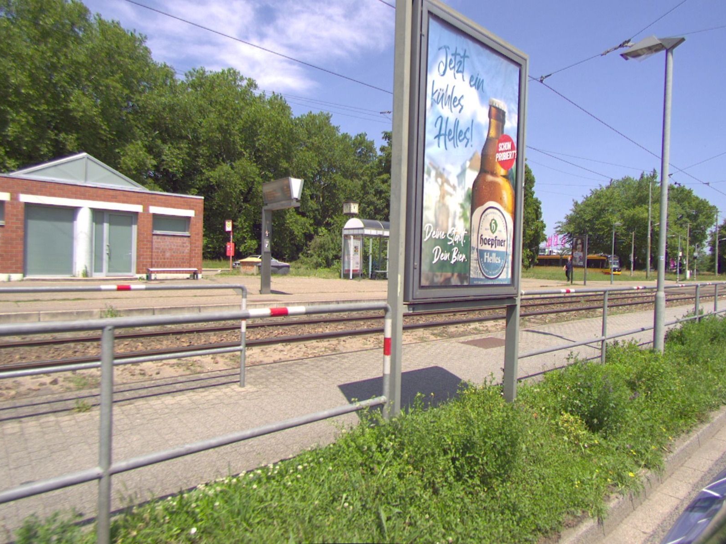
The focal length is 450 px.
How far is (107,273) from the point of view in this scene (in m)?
16.5

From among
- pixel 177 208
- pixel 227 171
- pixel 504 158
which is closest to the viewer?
pixel 504 158

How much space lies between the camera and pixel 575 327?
338 inches

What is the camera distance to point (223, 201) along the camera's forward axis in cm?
4818

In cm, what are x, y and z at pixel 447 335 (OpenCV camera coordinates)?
(164, 118, 877)

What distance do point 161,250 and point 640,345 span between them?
16.4m

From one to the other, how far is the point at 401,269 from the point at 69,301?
1008 cm

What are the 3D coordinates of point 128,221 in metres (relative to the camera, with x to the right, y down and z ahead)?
(-8.86, -1.86, 16.87)

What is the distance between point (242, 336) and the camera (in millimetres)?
7860

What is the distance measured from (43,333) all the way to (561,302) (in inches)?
628

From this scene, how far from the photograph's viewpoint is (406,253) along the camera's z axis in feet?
9.34

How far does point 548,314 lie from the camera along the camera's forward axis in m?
12.9

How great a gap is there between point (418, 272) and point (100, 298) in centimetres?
1039

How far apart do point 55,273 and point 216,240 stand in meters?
37.8

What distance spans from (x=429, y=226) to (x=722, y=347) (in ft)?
20.1

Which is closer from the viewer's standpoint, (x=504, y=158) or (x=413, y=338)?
(x=504, y=158)

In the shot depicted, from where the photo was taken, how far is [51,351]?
6.18 metres

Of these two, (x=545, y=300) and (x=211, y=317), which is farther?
(x=545, y=300)

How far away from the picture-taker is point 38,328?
770cm

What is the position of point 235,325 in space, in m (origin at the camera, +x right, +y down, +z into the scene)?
(-2.40, 0.97, 8.45)

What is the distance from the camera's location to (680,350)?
19.7 ft

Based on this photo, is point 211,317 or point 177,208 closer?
point 211,317

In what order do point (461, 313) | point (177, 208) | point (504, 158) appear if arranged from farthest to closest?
1. point (177, 208)
2. point (461, 313)
3. point (504, 158)
